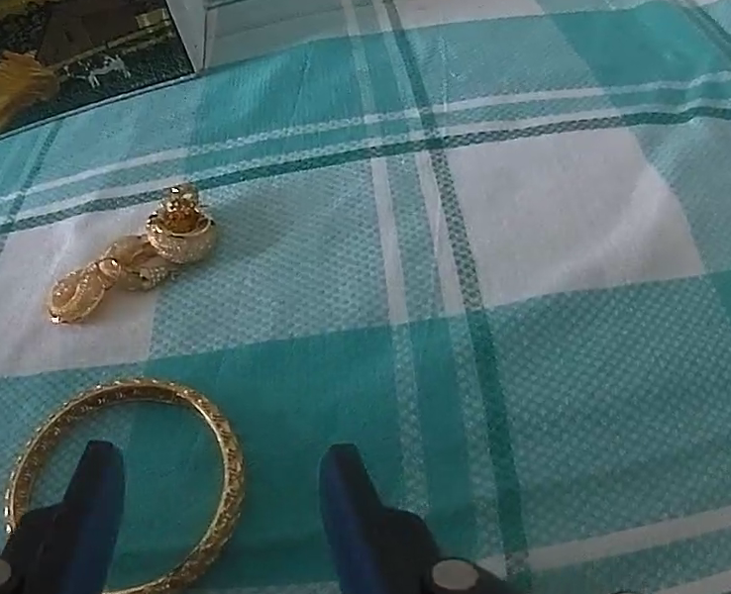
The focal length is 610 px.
[request] Distance between the spot at pixel [29, 170] and the spot at pixel [490, 536] please
(1) 24.9 centimetres
(2) 15.0 centimetres
[reply] 1
[request] For this image, determine the depth of the spot at pixel [490, 536].
(1) 67.5 centimetres
(2) 13.0 centimetres
(3) 39.0 centimetres
(4) 22.5 centimetres
[reply] 2
[request] Distance from camera to the spot at pixel [310, 437]: does it exceed 20 centimetres?
(1) Yes
(2) No
[reply] 2
[request] depth check: the spot at pixel [390, 58] vs the spot at pixel [409, 188], which is farther
(1) the spot at pixel [390, 58]
(2) the spot at pixel [409, 188]
[reply] 1
[request] depth from camera for the spot at pixel [470, 515]
(1) 7.0 centimetres
(2) 13.4 centimetres
(3) 1.9 centimetres
(4) 3.6 centimetres
[reply] 2
[request] Estimate the camera's range to the spot at pixel [29, 170].
(1) 5.8 centimetres
(2) 12.1 centimetres
(3) 25.0 centimetres
(4) 51.6 centimetres
[reply] 3
[request] Given 50 centimetres, is the spot at pixel [183, 194] nearer the camera than that?
(1) Yes
(2) No
[reply] 1
[request] How far is the spot at pixel [409, 188] away from the spot at pixel [183, 194]?
(1) 7.9 centimetres
(2) 16.5 centimetres
(3) 34.6 centimetres
[reply] 1
